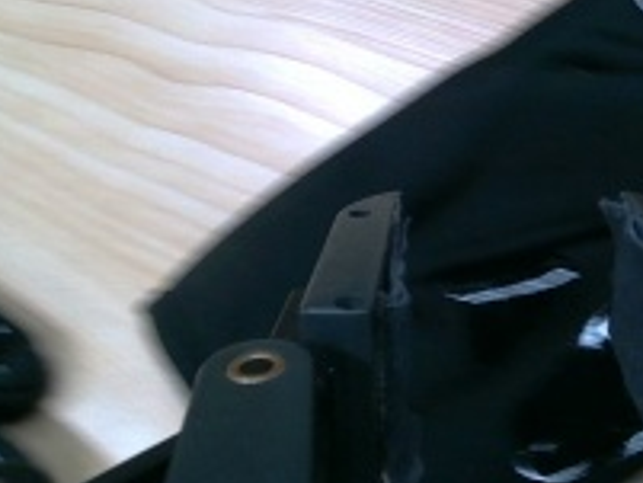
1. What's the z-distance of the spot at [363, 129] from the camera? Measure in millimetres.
about 185 mm
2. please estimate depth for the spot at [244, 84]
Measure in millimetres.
about 205 mm
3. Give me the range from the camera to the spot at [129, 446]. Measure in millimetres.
about 173 mm
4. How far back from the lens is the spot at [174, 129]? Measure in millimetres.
about 207 mm
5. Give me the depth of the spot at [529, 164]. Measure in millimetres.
about 160 mm
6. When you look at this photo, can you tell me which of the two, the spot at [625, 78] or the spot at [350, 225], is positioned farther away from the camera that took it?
the spot at [625, 78]
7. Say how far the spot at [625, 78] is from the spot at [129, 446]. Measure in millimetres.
about 146 mm
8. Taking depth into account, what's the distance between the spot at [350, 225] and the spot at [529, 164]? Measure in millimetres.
about 80 mm
